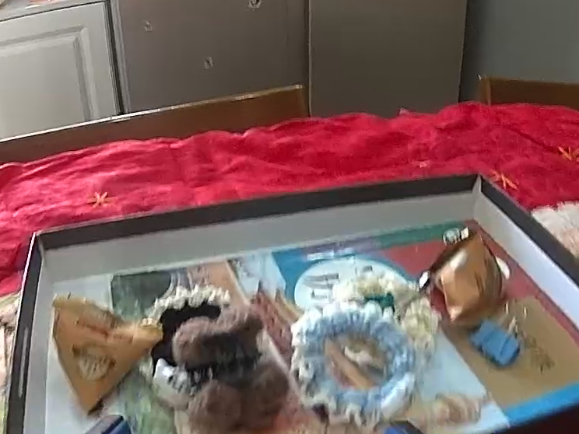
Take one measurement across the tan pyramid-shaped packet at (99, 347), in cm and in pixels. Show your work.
True size ≈ 5.1 cm
Opposite edges: (53, 306), (128, 373)
Size in pixels = sqrt((128 - 53)^2 + (373 - 306)^2) = 101 px
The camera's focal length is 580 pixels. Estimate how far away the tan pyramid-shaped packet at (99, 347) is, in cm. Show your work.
Depth = focal length * true size / size in pixels = 580 * 5.1 / 101 = 29.3 cm
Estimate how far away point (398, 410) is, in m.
0.264
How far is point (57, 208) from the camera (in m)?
0.438
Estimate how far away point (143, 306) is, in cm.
33.6
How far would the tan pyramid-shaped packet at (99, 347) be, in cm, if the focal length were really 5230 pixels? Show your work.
Depth = focal length * true size / size in pixels = 5230 * 5.1 / 101 = 264.1 cm
